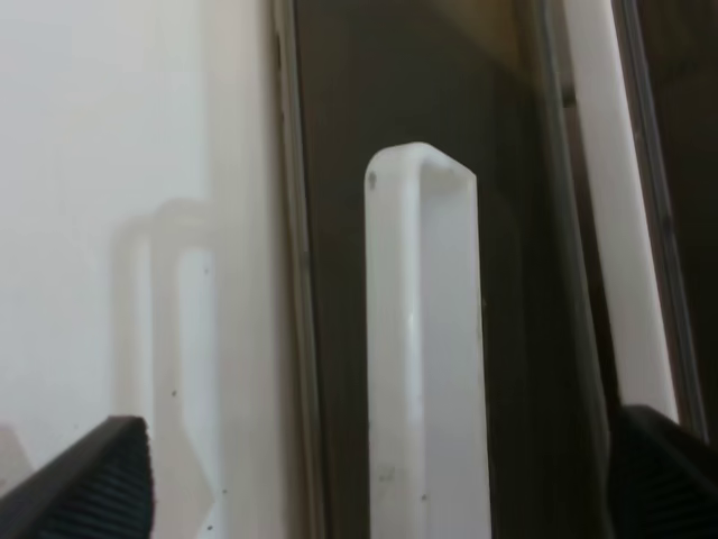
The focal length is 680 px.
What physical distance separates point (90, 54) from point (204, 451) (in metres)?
0.10

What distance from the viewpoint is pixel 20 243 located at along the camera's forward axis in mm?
141

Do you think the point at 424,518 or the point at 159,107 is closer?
the point at 424,518

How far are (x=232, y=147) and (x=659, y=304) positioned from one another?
0.386 feet

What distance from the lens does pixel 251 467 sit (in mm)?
184

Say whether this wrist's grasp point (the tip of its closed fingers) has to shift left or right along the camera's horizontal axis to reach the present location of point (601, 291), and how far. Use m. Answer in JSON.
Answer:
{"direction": "right", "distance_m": 0.053}

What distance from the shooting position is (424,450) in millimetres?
133

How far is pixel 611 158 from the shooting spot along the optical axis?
6.20 inches

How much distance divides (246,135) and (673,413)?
0.13 m

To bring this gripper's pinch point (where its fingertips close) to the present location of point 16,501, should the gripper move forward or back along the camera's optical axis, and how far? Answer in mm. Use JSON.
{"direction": "back", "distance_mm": 32}

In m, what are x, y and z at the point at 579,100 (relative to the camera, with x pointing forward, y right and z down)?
(0.163, 0.052, -0.040)

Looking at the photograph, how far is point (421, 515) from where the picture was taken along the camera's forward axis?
0.13 meters

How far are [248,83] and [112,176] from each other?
5.9 cm

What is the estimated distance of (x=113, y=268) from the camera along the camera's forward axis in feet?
0.52

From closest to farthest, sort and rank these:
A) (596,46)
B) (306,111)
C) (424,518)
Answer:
(424,518)
(596,46)
(306,111)

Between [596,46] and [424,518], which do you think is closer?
[424,518]

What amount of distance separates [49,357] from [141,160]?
5.3cm

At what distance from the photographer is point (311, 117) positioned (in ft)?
0.68

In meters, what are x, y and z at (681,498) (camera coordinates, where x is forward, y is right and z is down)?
(0.095, 0.044, 0.031)

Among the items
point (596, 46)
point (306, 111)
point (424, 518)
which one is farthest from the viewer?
point (306, 111)

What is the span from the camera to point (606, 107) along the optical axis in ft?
0.52

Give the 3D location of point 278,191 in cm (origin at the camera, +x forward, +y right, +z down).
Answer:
(20.6, -2.5, -2.4)

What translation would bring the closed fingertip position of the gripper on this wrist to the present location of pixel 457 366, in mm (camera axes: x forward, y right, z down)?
(38, 20, -8)

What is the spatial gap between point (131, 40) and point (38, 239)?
5.8cm

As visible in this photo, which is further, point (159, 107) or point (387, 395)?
point (159, 107)

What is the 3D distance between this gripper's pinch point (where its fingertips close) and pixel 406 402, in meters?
0.01

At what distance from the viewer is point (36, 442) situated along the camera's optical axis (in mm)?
138
